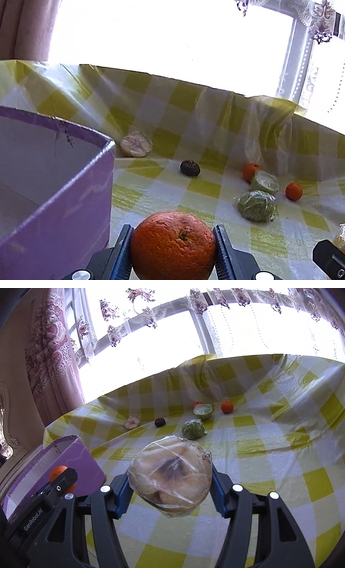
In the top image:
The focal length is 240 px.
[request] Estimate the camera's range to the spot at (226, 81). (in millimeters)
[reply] About 573 mm
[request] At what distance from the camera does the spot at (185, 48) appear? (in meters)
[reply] About 0.572 m
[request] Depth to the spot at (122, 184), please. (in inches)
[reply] About 14.9 in
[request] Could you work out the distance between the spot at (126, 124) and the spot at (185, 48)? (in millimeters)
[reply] About 240 mm
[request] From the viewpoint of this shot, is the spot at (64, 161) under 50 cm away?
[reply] Yes
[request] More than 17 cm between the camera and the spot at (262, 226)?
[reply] Yes
